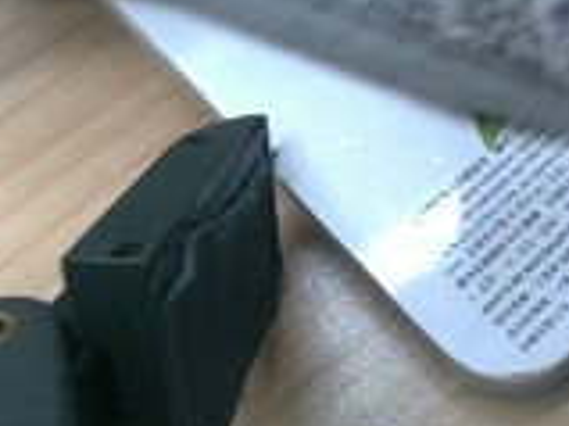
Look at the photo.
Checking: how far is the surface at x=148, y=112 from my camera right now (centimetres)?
About 12.3 centimetres.
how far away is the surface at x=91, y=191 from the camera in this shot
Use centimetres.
Estimated at 11.9 centimetres.
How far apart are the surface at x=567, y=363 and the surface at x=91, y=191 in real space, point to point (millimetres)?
70 millimetres
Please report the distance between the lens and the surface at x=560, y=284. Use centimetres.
The surface at x=560, y=284 sits about 8.9 centimetres away.
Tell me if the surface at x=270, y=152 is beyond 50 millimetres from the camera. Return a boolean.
true
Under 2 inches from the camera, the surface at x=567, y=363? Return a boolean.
false
